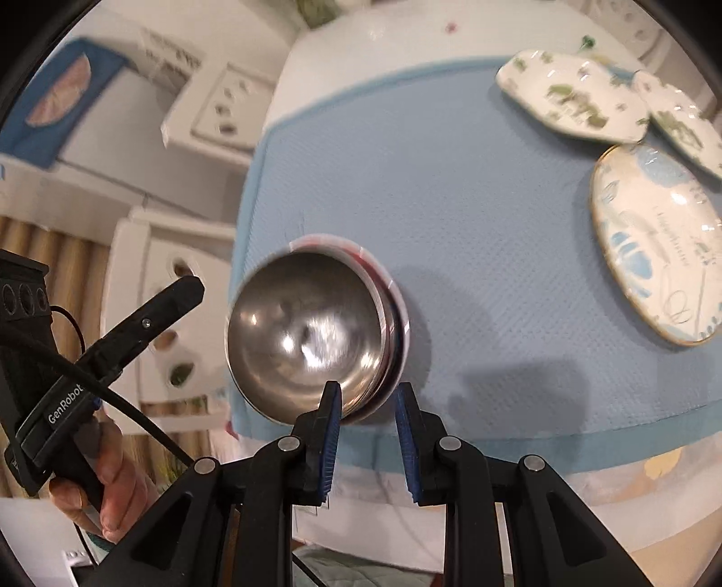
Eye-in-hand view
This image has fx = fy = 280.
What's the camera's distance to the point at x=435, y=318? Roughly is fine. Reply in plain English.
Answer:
It's about 10 inches away.
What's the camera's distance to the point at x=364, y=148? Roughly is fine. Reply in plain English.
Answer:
It's about 12 inches away.
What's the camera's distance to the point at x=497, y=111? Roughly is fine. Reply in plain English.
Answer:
It's about 9 inches away.
